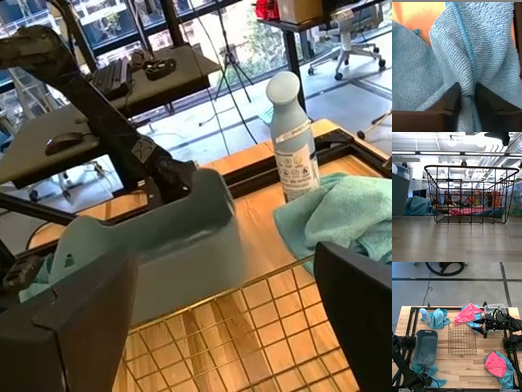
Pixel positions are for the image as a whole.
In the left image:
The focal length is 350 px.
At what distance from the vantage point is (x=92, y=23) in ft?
10.412

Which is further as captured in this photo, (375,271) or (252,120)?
(252,120)

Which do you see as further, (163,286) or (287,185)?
(287,185)

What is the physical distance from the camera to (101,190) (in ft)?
9.565

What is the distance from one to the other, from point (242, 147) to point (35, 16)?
2209 millimetres

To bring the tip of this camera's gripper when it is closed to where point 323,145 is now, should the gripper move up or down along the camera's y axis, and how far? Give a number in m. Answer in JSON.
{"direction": "up", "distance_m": 0.125}

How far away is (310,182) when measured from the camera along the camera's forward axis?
1.741 feet

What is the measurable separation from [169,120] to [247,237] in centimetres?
322.8

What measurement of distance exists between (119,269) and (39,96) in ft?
10.935

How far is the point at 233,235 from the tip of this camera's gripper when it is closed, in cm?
36.1

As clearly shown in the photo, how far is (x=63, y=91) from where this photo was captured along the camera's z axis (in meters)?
0.526

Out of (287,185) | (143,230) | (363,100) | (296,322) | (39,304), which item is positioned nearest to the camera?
(39,304)

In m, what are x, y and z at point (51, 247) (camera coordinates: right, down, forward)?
(-0.306, 0.110, 0.748)

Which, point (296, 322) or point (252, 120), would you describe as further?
point (252, 120)

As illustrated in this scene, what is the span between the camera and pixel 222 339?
0.461m

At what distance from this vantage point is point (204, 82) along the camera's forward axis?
3.461 feet

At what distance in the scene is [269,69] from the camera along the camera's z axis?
142.02 inches

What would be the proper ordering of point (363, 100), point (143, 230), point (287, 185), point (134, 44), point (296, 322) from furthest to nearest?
point (134, 44) > point (363, 100) > point (143, 230) > point (287, 185) > point (296, 322)

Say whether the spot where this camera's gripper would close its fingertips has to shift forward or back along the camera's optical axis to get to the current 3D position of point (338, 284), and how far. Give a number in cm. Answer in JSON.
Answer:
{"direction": "back", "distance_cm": 1.8}

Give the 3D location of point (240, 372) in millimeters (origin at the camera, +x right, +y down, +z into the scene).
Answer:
(52, 209, 416)

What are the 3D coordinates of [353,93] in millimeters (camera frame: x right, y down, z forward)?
(1346, -879, 2993)

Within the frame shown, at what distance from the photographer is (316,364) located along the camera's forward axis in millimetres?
396

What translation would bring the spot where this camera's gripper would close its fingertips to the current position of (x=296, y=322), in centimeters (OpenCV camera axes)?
(11.7, 14.3, 33.7)

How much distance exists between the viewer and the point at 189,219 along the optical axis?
0.619 meters

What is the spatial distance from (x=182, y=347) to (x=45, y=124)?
1.190 m

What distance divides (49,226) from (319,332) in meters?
0.654

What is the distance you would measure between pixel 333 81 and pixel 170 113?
1.631 metres
